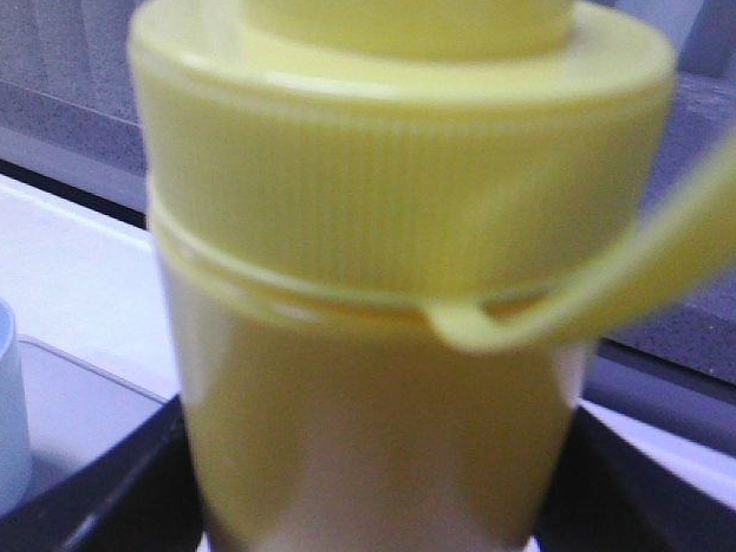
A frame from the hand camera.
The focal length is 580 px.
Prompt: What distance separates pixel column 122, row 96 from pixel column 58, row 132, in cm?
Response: 6.2 cm

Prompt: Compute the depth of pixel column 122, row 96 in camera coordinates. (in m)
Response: 0.487 m

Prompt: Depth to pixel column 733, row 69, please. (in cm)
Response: 81.3 cm

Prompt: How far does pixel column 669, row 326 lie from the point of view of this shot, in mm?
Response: 331 mm

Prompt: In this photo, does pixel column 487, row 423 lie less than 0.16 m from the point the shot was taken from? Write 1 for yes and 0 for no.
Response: 1

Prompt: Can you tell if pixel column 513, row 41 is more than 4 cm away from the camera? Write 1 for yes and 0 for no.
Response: 1

